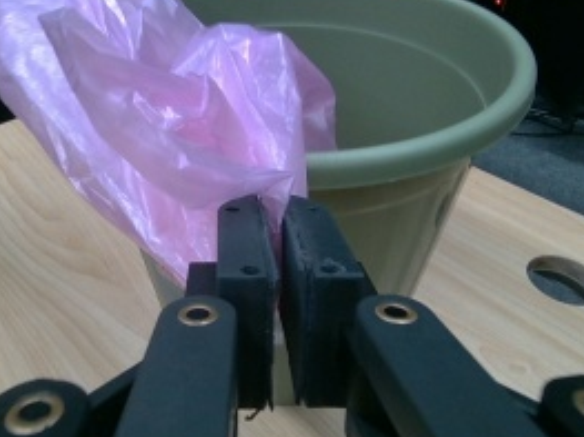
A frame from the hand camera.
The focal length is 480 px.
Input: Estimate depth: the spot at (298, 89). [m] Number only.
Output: 0.170
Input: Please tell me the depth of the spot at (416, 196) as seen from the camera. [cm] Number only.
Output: 18.8
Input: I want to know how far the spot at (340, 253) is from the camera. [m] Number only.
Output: 0.088
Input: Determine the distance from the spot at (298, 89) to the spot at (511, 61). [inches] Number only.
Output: 4.1
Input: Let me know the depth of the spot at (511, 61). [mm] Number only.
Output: 217
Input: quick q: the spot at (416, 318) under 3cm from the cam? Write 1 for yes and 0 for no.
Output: 0
